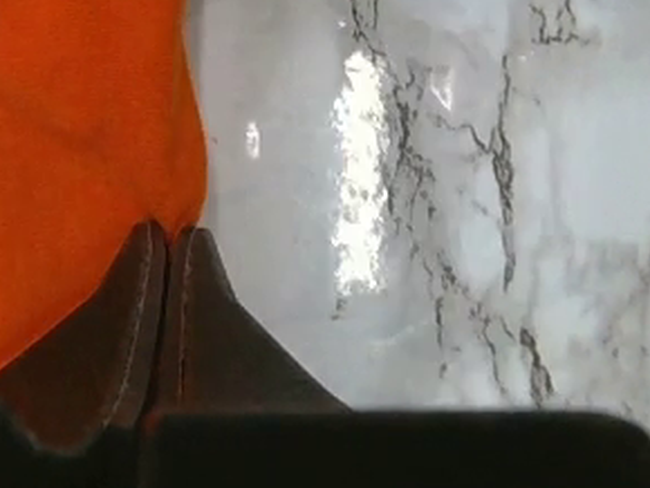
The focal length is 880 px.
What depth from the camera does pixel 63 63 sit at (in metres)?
0.148

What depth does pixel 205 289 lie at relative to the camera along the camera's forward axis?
0.112 meters

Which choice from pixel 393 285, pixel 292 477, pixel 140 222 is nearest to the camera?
pixel 292 477

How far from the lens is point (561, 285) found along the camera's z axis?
193 mm

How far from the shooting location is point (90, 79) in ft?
0.491

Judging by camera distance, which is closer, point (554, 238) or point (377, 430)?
point (377, 430)

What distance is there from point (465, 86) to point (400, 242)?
34 mm

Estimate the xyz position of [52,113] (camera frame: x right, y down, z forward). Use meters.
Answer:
(-0.048, -0.023, 0.151)

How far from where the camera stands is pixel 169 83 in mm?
153

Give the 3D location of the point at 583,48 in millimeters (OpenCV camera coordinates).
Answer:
(52, -40, 181)

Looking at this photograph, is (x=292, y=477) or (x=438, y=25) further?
(x=438, y=25)

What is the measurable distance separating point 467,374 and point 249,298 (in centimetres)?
5.0

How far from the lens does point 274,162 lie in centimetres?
17.3

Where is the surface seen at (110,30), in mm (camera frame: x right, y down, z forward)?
(-37, -37, 148)

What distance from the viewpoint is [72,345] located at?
3.66 inches

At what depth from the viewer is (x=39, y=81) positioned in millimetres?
149

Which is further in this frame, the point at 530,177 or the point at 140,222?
the point at 530,177

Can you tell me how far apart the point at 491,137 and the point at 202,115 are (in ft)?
0.193

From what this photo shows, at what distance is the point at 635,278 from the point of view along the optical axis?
0.196 m

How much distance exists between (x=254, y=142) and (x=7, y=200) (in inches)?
1.90

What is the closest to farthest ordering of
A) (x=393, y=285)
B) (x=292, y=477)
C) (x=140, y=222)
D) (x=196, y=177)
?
(x=292, y=477)
(x=140, y=222)
(x=196, y=177)
(x=393, y=285)

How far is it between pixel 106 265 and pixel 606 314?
0.349ft
